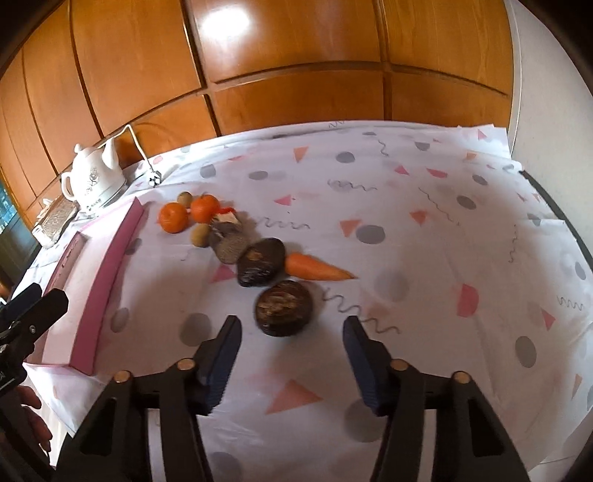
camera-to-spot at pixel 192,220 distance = 0.288 meters
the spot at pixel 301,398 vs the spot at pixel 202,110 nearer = the spot at pixel 301,398
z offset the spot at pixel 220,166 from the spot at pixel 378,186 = 0.073 meters
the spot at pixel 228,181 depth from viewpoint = 0.341 meters
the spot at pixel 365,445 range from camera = 0.099 meters
